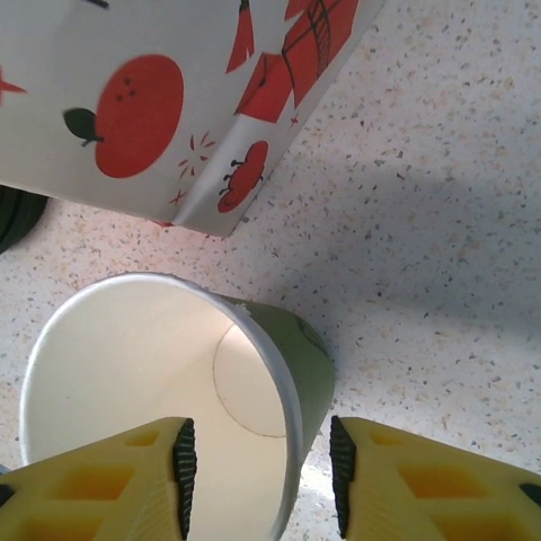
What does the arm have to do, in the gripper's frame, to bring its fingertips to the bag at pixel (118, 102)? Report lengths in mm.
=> left: 38, up: 62 and forward: 57
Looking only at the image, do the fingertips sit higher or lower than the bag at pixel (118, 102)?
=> lower
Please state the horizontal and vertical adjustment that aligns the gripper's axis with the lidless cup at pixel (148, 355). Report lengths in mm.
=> left: 44 and down: 34
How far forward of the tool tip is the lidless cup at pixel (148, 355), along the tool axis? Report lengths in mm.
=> 74
